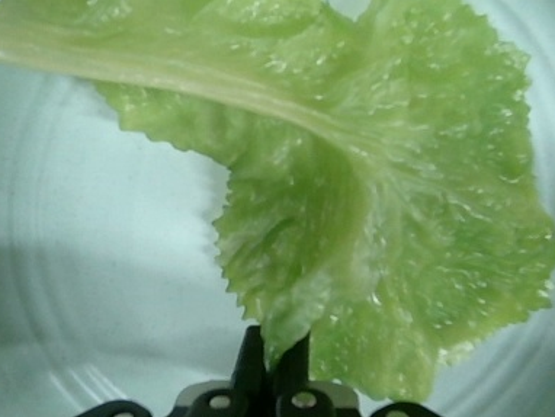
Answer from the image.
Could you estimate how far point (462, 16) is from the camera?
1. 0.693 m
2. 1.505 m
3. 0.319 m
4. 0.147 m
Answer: 4
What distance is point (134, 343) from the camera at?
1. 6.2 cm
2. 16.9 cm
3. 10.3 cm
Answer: 2
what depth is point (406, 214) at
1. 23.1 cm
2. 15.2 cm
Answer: 2
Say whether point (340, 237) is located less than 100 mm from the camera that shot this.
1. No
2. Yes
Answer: 1
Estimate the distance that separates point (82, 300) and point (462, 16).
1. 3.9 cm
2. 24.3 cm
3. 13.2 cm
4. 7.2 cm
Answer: 3
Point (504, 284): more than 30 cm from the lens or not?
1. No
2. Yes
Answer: 1
